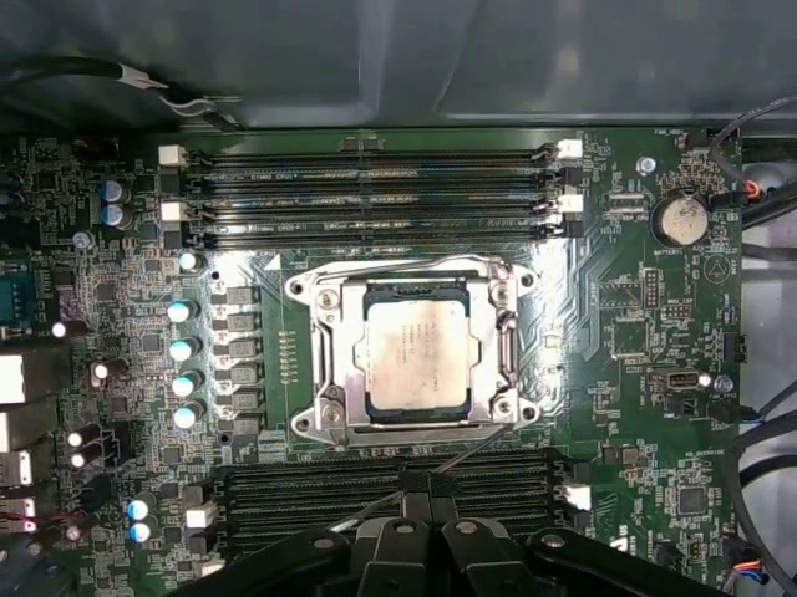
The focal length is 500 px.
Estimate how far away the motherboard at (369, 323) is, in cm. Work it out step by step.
True span ≈ 15.2 cm
Endpoints: (366, 131), (373, 500)
Span in pixels = sqrt((373 - 366)^2 + (500 - 131)^2) = 369 px
Distance = focal length * true span / span in pixels = 500 * 15.2 / 369 = 20.6 cm
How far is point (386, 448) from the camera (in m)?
0.207
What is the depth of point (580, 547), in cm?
10.5
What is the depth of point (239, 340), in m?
0.196
